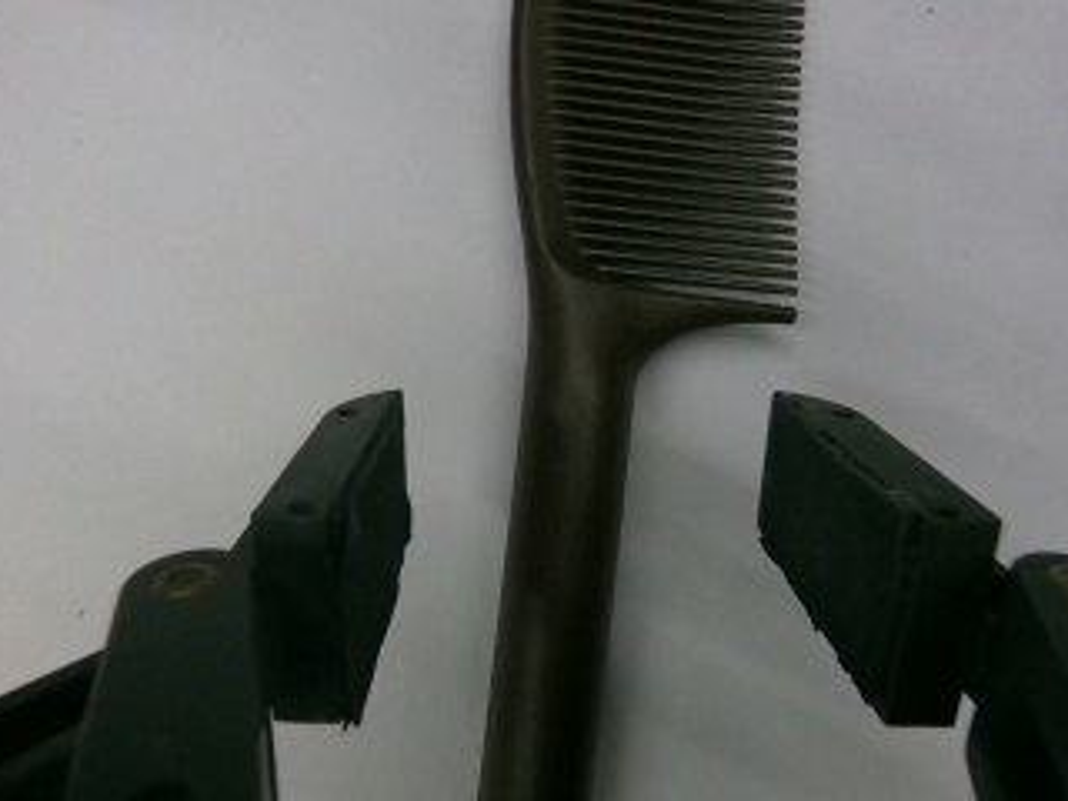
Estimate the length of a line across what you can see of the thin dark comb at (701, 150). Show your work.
Physical size ≈ 4.4 cm
Edge pixels: (553, 146), (796, 153)
Apparent size = √((796 − 553)² + (153 − 146)²) = 243 px
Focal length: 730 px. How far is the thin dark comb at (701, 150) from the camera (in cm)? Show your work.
Depth = focal length × physical size / apparent size = 730 × 4.4 / 243 = 13.2 cm
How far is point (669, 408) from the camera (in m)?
0.13
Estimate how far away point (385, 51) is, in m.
0.13
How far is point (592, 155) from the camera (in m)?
0.13
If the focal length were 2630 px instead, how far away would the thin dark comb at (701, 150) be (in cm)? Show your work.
Depth = focal length × physical size / apparent size = 2630 × 4.4 / 243 = 47.6 cm
